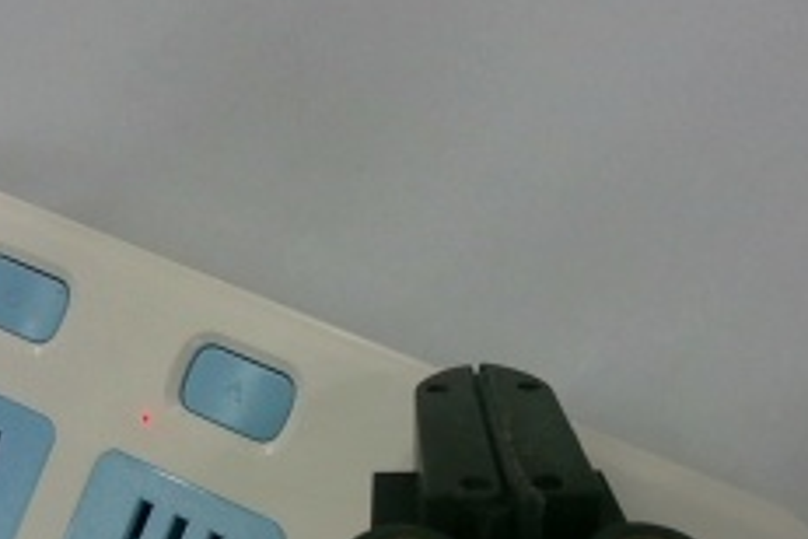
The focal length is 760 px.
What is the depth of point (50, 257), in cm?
12.9
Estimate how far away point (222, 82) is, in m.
0.160
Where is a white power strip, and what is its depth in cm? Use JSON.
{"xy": [89, 439], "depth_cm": 12.4}
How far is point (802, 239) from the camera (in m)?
0.140
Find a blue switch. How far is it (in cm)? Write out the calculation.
Pixel: (15, 299)
Edge pixels: (5, 330), (33, 266)
Apparent size = √((33 - 5)² + (330 - 266)²) = 70 px
Physical size ≈ 1.2 cm
Distance from the camera = focal length × physical size / apparent size = 760 × 1.2 / 70 = 13.0 cm
